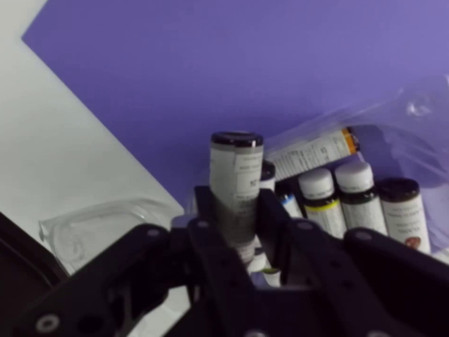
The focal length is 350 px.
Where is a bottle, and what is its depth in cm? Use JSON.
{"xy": [320, 202], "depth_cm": 23.6}
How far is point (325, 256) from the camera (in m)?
0.101
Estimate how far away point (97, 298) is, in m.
0.089
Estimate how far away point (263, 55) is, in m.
0.232
